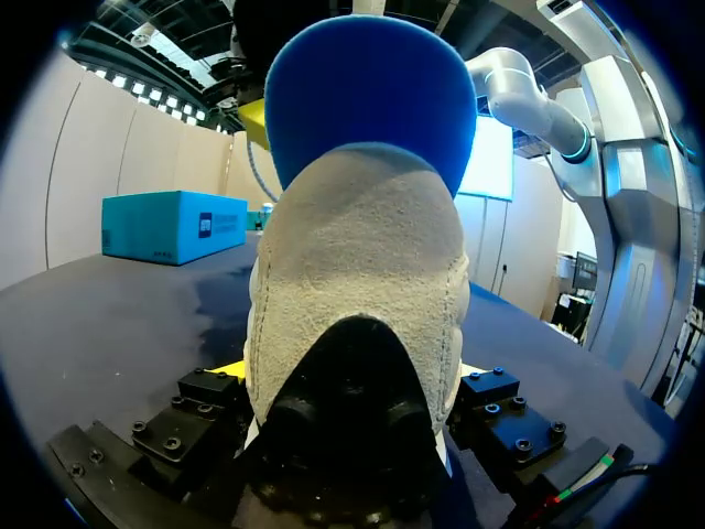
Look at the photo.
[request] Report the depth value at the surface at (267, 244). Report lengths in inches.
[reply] 2.6in
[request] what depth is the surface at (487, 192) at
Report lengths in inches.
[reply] 52.8in
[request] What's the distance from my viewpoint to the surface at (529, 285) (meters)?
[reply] 2.048m
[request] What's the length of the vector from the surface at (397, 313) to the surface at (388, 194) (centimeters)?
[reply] 3.3cm
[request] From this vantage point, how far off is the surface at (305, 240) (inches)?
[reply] 2.5in
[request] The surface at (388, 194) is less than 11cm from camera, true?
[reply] yes
